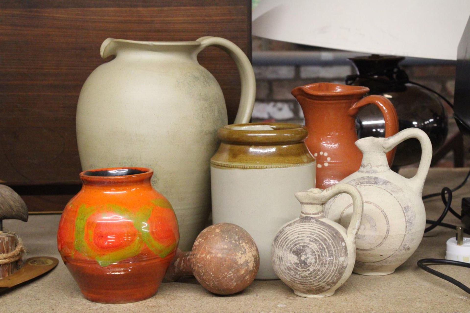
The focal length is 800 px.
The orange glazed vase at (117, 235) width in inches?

6.5

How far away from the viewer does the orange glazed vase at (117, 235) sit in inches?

41.7

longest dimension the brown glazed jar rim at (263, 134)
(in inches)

5.2

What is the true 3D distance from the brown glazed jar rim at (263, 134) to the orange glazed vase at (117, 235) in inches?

10.2

